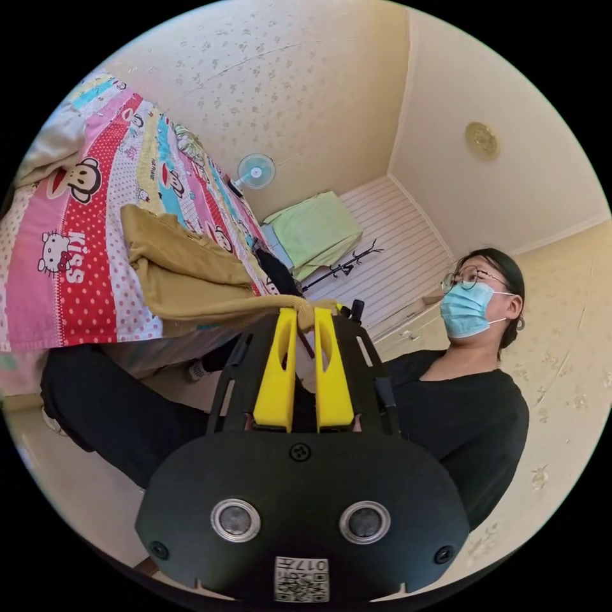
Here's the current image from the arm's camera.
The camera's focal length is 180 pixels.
Okay, point 238,224 versus point 396,301: which one's closer to the camera? Answer in a sentence.
Of point 238,224 and point 396,301, the one in front from the camera's view is point 238,224.
Okay, point 388,240 versus point 194,370: which one's closer to the camera? Answer in a sentence.
Of point 388,240 and point 194,370, the one in front from the camera's view is point 194,370.
Okay, point 427,227 versus point 432,331: which one's closer to the camera? Answer in a sentence.
Of point 427,227 and point 432,331, the one in front from the camera's view is point 432,331.
Give an estimate of the distance between point 194,370 and point 427,227. Measure in m. Answer in a sentence.
From point 194,370 to point 427,227 it is 3.66 m.
How far off is point 430,246 from whoever took this picture in m? Answer in a sentence.
The range from the camera to point 430,246 is 2.53 m.
How far is it from point 432,331 over to point 396,301 in m? Answer in a sentence.
The distance separating point 432,331 and point 396,301 is roughly 1.49 m.
What's the 3D distance point 238,224 to point 430,246 in m? Answer in a sentence.
Point 430,246 lies at a distance from point 238,224 of about 2.99 m.
